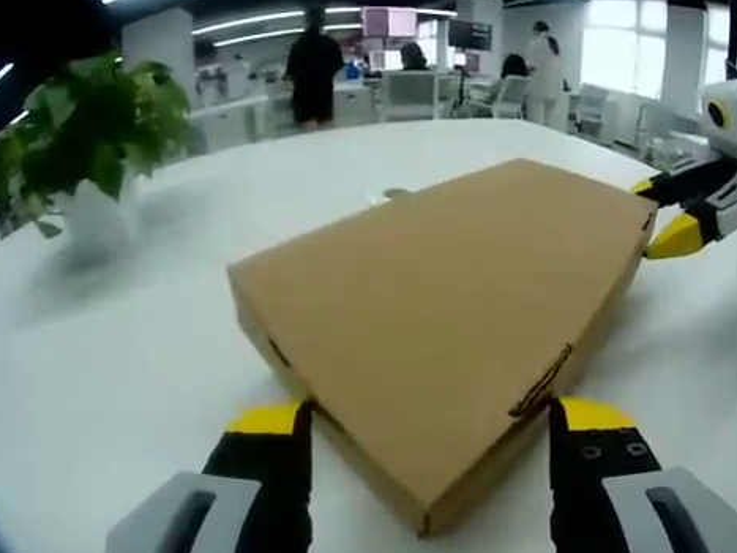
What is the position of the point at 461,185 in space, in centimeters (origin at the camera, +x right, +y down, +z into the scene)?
(6.5, -6.5, 22.5)

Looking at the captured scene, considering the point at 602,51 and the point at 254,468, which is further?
the point at 602,51

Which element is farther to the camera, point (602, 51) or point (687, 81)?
point (602, 51)

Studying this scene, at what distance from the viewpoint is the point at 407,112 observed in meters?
2.42

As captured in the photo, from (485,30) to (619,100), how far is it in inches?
92.24

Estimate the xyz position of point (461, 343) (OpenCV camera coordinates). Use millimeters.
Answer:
(33, 24, 114)

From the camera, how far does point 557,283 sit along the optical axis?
134 mm

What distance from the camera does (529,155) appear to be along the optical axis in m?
0.62

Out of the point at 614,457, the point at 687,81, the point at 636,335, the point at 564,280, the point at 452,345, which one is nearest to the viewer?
the point at 614,457

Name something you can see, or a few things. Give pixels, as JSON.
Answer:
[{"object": "potted plant", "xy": [81, 141]}]

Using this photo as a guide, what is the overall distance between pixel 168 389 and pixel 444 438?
22.5 centimetres

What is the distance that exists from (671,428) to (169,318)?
42.1cm

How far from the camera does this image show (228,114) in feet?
8.27

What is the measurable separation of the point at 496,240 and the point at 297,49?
2.72 m

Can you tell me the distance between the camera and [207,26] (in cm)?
411.8

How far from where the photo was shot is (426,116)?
8.058 ft

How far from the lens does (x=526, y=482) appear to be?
141 millimetres

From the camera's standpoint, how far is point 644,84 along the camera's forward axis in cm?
288.7
